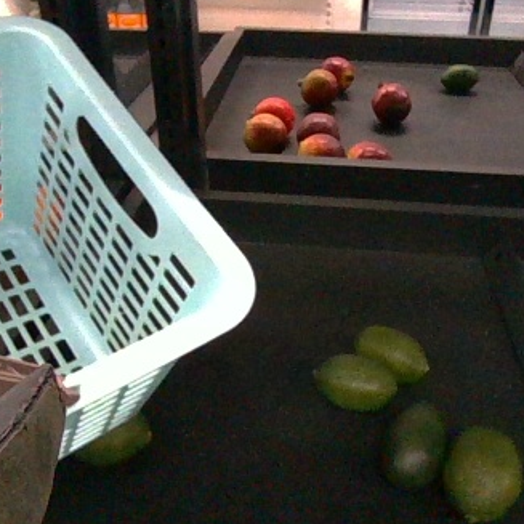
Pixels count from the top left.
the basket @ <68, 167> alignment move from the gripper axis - 0.149 m left, 0.119 m down
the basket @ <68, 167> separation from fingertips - 0.403 m
